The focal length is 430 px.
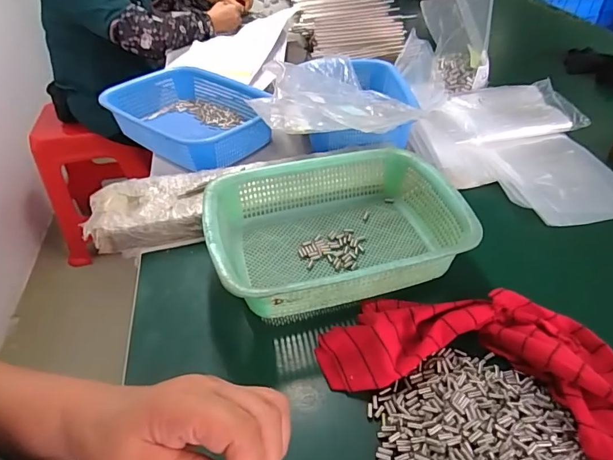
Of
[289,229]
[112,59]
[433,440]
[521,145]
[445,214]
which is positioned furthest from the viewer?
[112,59]

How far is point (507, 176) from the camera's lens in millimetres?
658

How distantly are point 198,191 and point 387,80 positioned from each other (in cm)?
46.4

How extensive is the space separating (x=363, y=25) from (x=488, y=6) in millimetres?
377

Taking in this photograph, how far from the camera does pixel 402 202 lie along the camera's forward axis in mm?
604

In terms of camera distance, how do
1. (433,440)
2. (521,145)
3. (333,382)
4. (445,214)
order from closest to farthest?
(433,440) < (333,382) < (445,214) < (521,145)

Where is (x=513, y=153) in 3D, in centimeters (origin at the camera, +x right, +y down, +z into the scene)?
(36.1, -13.3, 72.1)

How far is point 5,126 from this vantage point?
1.626m

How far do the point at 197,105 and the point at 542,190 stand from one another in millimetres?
640

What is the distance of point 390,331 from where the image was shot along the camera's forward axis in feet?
1.417

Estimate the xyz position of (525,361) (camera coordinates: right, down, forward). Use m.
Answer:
(0.216, 0.130, 0.407)

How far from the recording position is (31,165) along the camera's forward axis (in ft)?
5.516

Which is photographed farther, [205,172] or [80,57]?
[80,57]

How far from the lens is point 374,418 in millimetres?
389

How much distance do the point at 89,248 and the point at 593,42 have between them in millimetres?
1723

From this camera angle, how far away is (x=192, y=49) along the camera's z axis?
1114 mm

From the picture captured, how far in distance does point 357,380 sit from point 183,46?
99.8 cm

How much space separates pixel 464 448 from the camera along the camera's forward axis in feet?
1.147

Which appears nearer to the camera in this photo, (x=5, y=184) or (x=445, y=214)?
(x=445, y=214)

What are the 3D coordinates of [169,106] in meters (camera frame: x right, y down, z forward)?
(-0.264, -0.240, 0.851)

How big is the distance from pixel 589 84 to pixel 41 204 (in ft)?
5.999

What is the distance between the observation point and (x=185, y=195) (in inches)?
23.55

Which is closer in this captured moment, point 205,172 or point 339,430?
point 339,430
